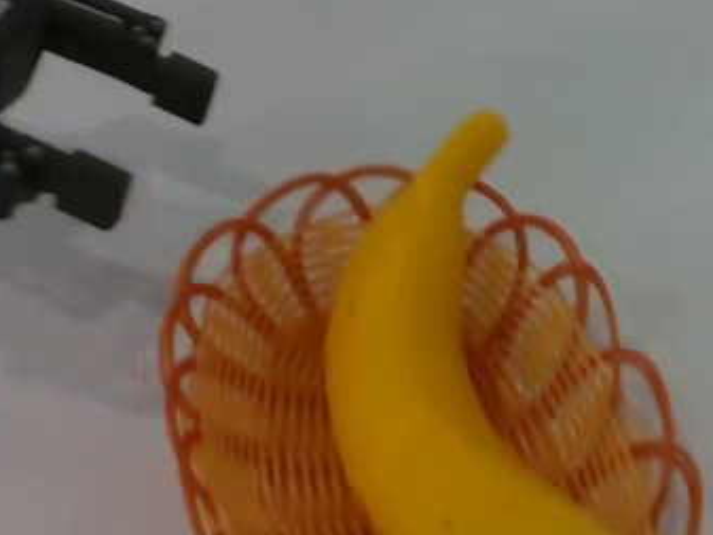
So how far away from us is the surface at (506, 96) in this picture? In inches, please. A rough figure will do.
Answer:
Around 19 inches.
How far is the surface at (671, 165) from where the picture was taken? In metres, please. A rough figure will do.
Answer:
0.45 metres, roughly.
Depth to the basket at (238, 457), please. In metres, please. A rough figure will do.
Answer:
About 0.34 metres.
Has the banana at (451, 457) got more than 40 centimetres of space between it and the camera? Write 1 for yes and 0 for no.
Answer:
0
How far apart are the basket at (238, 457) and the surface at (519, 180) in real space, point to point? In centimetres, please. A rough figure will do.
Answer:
The distance is about 16 centimetres.
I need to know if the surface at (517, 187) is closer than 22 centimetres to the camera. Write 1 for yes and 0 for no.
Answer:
0
